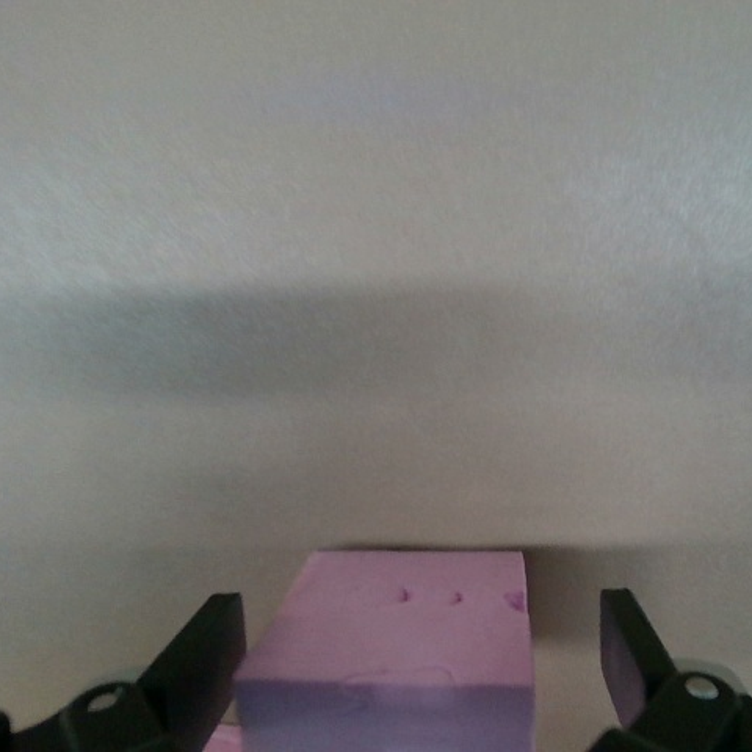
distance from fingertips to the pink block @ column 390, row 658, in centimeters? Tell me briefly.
The separation between the fingertips and the pink block @ column 390, row 658 measures 3.5 centimeters.
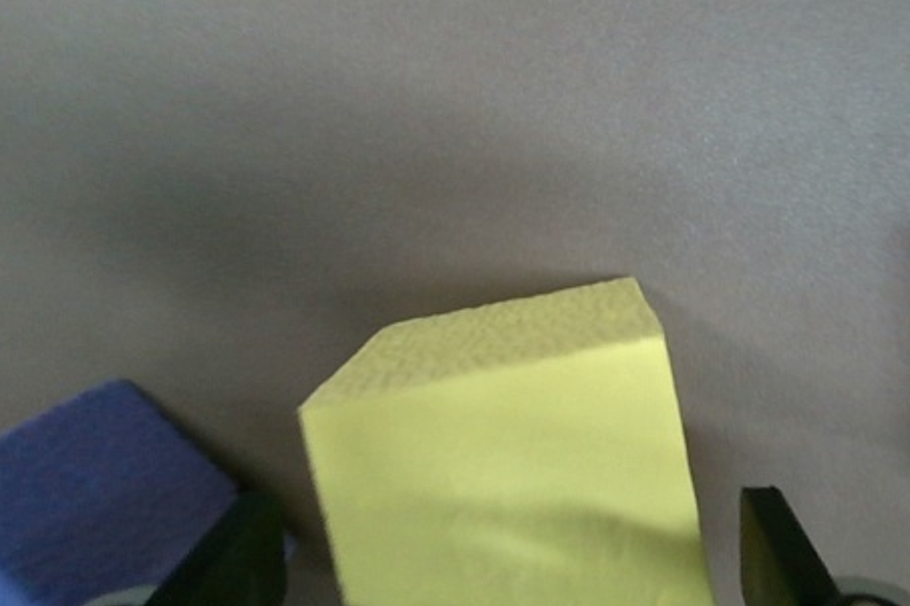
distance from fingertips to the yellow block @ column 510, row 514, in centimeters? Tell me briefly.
The separation between the fingertips and the yellow block @ column 510, row 514 measures 5.2 centimeters.
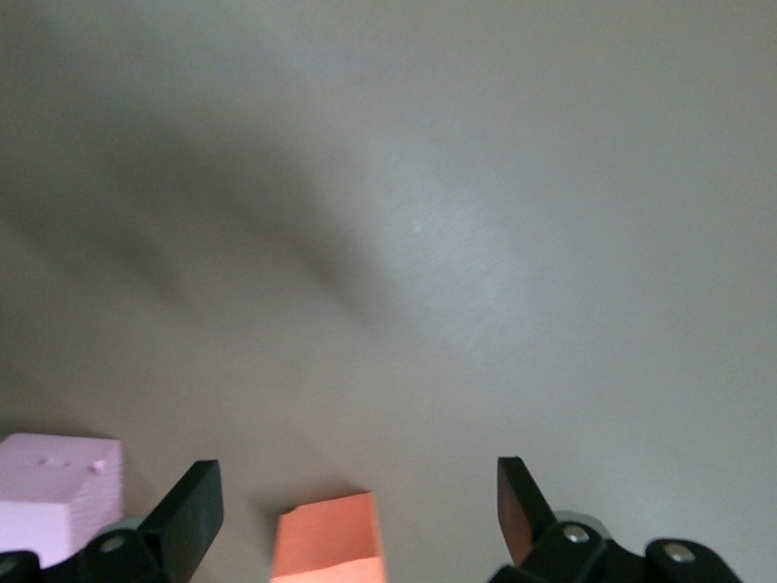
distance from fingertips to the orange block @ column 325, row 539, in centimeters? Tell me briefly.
The separation between the fingertips and the orange block @ column 325, row 539 measures 15.4 centimeters.
